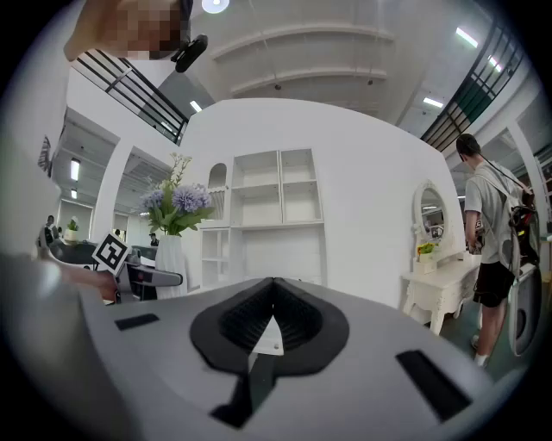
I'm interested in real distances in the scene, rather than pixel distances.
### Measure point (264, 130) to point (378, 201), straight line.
1.46 meters

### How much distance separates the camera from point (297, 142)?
1.27 meters

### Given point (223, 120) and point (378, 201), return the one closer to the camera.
point (378, 201)

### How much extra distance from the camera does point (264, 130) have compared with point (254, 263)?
0.24 meters

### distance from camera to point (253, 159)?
1.14 meters

